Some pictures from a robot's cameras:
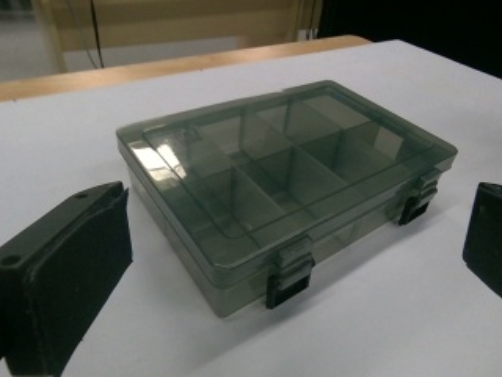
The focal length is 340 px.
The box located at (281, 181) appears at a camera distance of 0.244 meters.
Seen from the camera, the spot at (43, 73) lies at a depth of 2.045 meters.
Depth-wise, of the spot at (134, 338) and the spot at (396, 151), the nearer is the spot at (134, 338).
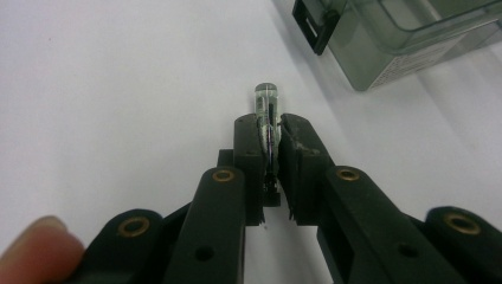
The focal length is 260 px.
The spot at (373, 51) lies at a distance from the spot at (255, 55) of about 0.056 meters.
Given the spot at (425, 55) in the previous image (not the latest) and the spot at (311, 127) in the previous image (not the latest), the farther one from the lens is the spot at (425, 55) in the previous image (not the latest).
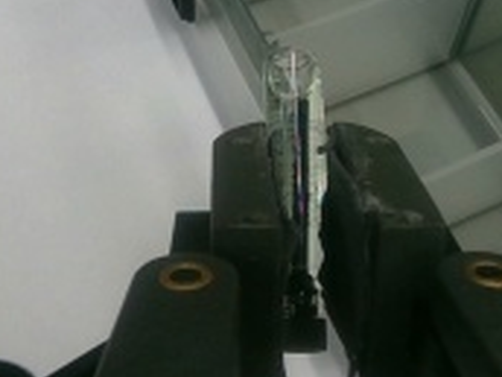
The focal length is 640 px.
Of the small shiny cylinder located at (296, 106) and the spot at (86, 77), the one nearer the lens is the small shiny cylinder located at (296, 106).
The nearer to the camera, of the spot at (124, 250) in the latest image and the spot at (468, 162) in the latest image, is the spot at (468, 162) in the latest image.
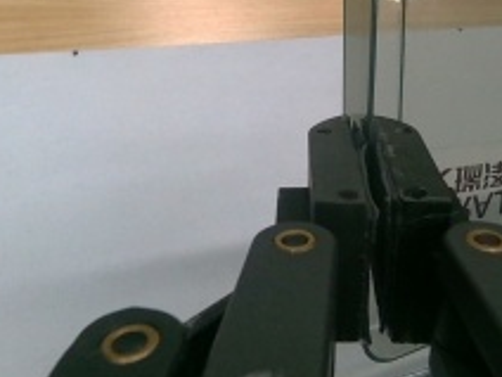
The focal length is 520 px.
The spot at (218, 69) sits 0.227 meters from the camera.
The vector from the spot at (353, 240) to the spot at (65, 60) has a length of 0.179 meters.
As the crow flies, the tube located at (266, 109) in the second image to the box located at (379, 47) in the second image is 0.045 meters.
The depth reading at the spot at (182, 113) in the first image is 0.246 meters.
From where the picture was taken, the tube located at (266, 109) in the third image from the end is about 0.097 meters away.
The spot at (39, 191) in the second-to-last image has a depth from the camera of 0.188 meters.
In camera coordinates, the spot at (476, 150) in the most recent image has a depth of 0.137 meters.
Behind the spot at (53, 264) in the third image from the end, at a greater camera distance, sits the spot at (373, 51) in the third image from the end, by 0.050 meters.
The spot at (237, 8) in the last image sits 0.299 meters from the camera.
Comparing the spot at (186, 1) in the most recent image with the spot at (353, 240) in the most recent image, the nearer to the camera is the spot at (353, 240) in the most recent image.
